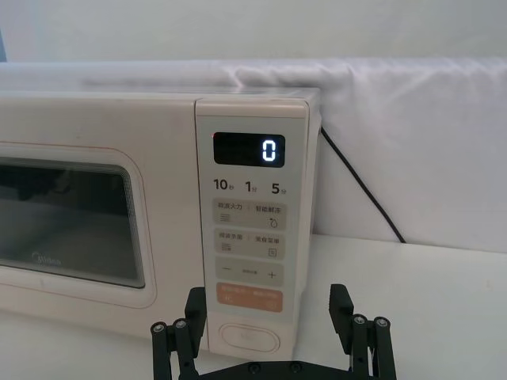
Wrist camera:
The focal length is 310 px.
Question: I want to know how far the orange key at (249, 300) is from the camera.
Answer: Depth: 26.9 centimeters.

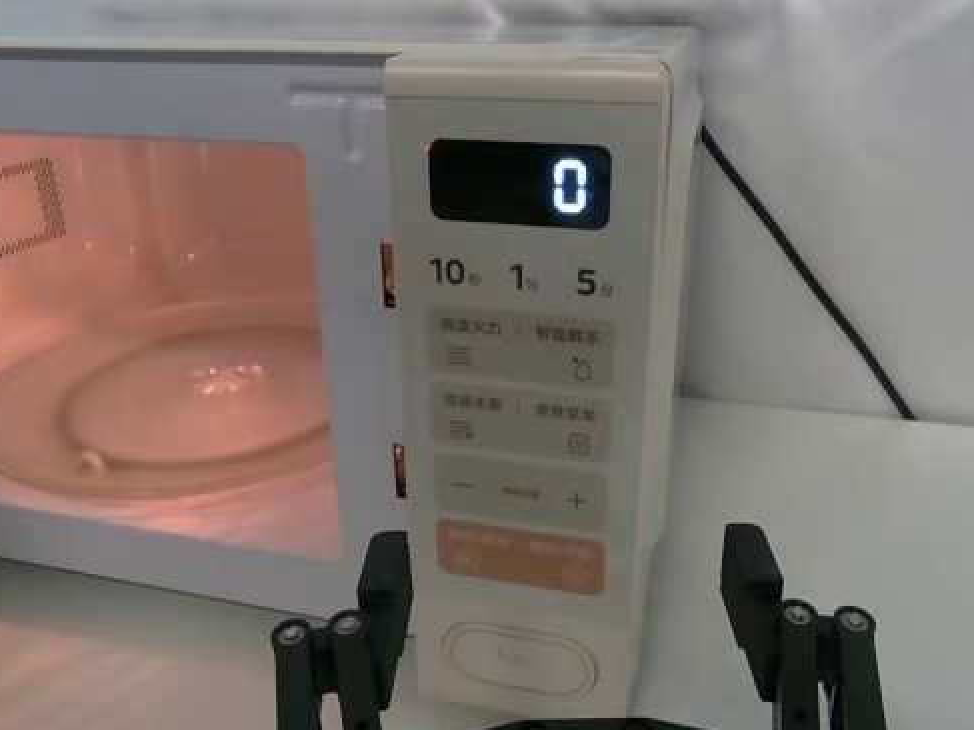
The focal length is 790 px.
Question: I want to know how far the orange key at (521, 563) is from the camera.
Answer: Depth: 26.8 centimeters.

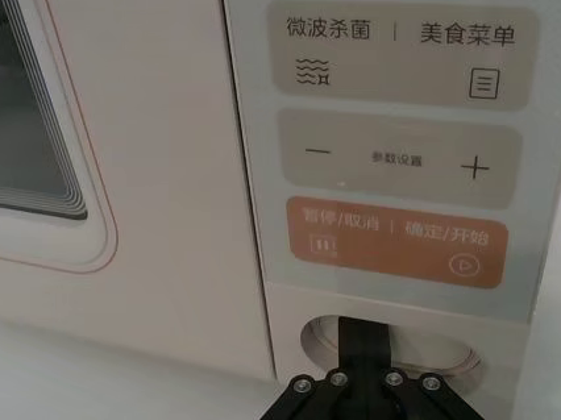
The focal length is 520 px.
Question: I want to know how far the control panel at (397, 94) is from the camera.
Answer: Depth: 11.7 centimeters.

